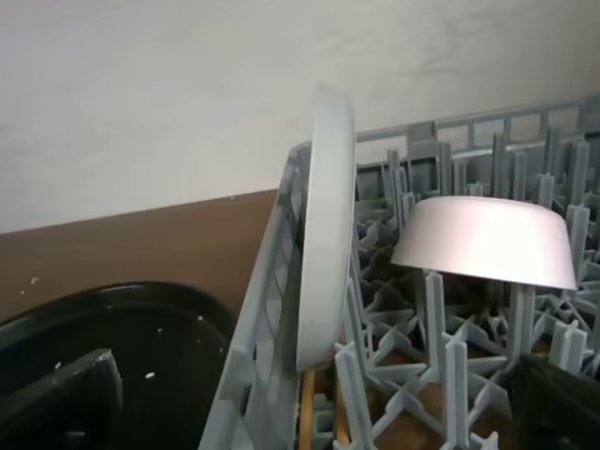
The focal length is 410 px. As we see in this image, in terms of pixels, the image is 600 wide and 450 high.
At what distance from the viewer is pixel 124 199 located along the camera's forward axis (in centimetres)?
67.1

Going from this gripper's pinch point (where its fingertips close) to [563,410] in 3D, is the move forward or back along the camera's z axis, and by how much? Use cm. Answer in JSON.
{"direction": "back", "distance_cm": 2.1}

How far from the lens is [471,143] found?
45.4 centimetres

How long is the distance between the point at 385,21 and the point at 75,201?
557 mm

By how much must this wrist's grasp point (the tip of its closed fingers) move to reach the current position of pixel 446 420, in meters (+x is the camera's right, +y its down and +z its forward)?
(0.080, 0.074, 0.128)

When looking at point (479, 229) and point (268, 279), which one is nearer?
point (479, 229)

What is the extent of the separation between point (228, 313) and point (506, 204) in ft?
0.813

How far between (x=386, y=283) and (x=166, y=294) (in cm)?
22.4

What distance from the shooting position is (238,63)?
56.0 centimetres

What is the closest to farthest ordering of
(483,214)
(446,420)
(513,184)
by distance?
(446,420) < (483,214) < (513,184)

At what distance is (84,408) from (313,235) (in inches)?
4.56

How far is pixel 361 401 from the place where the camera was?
22.1 centimetres

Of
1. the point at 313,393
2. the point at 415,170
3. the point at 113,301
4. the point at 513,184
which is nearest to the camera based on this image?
the point at 313,393

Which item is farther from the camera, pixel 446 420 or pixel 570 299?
pixel 570 299

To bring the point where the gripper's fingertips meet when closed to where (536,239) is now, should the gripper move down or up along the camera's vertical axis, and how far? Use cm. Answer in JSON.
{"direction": "up", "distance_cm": 2.6}

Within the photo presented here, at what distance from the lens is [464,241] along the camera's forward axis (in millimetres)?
242

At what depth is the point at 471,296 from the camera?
0.329m

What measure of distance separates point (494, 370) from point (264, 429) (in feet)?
0.513

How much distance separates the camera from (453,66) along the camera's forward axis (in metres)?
0.547

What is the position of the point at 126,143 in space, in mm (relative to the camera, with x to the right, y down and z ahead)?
(-265, -125, 624)

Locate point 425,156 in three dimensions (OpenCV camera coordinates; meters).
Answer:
(0.147, -0.080, 0.471)

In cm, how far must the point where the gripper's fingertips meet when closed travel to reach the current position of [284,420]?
16.8

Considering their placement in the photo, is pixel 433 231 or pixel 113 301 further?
pixel 113 301

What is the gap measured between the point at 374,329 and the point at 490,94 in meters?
0.417

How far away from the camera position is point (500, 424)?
240 mm

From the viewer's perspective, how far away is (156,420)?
0.991ft

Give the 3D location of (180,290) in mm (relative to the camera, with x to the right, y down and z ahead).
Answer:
(-121, 67, 414)
